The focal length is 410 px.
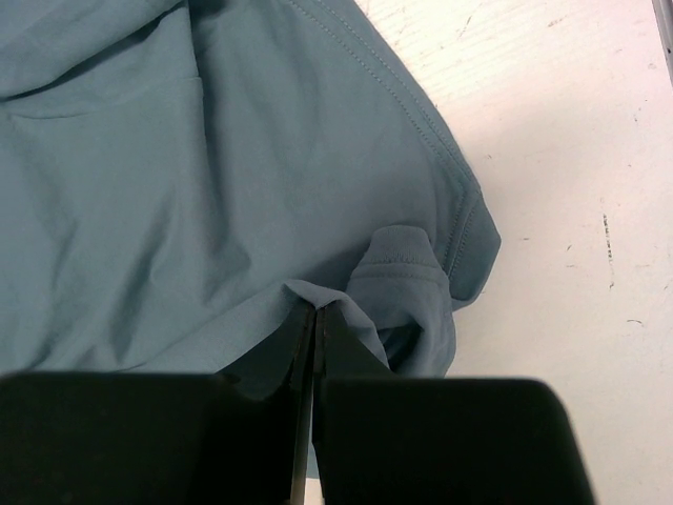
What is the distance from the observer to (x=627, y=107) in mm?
225

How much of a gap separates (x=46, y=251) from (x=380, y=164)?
0.674ft

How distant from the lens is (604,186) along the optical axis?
234 mm

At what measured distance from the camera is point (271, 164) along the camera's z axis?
233 millimetres

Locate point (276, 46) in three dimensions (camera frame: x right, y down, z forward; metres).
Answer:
(-0.032, -0.113, 0.218)

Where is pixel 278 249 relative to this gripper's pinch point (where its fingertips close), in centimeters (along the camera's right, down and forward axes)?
(-2.8, -2.2, 9.4)

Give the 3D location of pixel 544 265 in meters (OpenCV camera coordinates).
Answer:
(0.124, 0.004, 0.245)

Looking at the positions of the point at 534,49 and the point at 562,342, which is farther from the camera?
the point at 562,342

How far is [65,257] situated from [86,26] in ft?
0.425

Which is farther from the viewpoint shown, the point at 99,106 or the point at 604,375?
the point at 604,375

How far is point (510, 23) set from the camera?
0.215 metres

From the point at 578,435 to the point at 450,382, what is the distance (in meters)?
0.302

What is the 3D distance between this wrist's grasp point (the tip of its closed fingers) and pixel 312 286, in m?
0.010

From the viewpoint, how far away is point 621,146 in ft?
0.752

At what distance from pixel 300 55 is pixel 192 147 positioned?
0.078 metres

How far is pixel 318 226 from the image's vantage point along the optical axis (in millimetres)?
240

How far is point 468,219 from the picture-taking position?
0.238 metres

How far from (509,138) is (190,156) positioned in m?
0.179

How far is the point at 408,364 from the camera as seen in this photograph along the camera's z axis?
0.208 meters

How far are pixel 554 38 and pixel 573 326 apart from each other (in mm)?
167

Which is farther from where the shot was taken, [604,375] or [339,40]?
[604,375]

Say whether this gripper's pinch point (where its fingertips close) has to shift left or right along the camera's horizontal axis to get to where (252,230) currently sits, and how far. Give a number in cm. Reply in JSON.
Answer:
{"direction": "left", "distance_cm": 4.3}

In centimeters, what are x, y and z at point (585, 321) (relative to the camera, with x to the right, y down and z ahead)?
(15.4, 3.9, 25.3)

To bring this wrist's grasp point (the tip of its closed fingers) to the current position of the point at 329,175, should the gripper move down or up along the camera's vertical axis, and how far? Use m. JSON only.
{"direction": "up", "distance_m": 0.064}

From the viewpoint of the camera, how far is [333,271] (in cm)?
24.6
